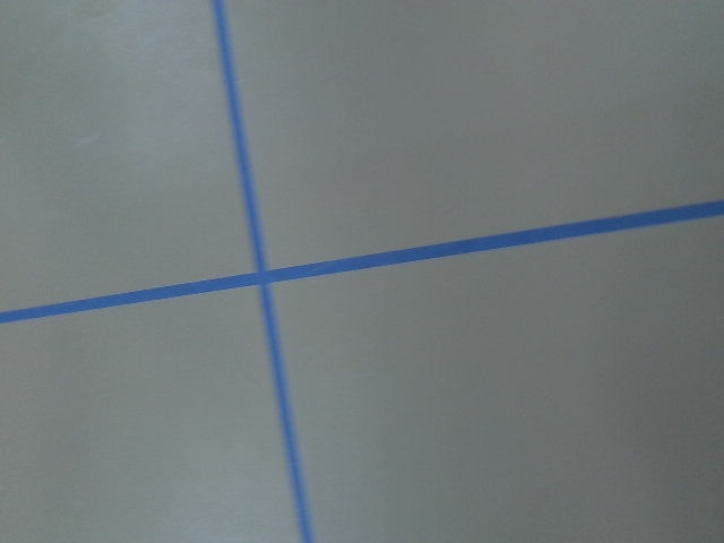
pixel (31, 502) or pixel (444, 143) farther away: pixel (31, 502)
camera distance pixel (20, 264) minus pixel (706, 458): 5.0 in
pixel (531, 264) camera depth: 14.7 in
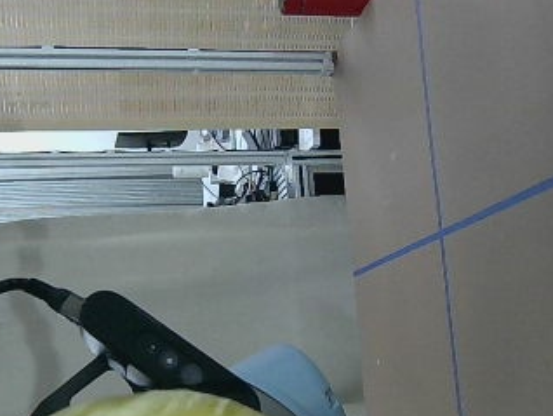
pixel (494, 108) or pixel (150, 345) farther away: pixel (494, 108)
camera distance pixel (442, 291) minus pixel (539, 70): 9.6 in
pixel (432, 26) camera depth: 41.0 in
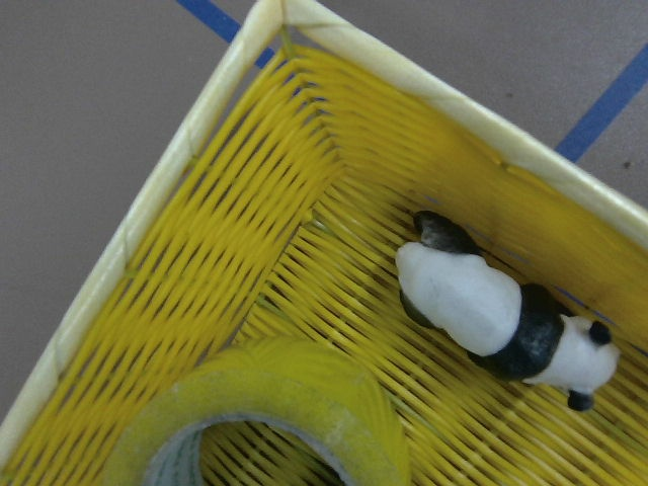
pixel (171, 241) or pixel (80, 88) farther away: pixel (80, 88)
camera distance pixel (609, 183) minus pixel (599, 382): 1.5 in
pixel (173, 341) camera depth: 7.7 in
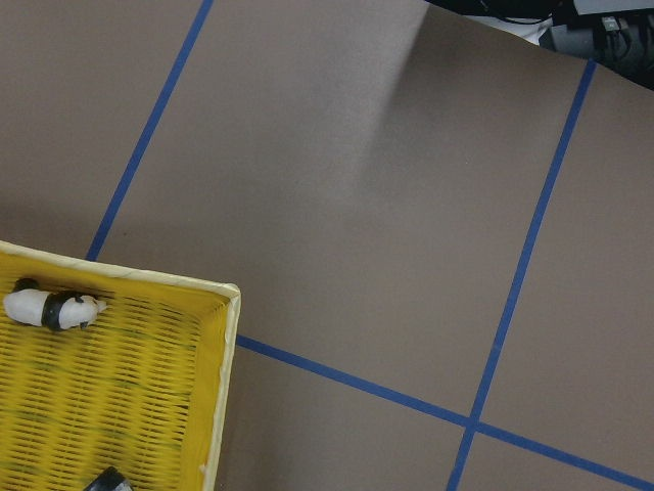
pixel (536, 114) camera depth: 19.9 in
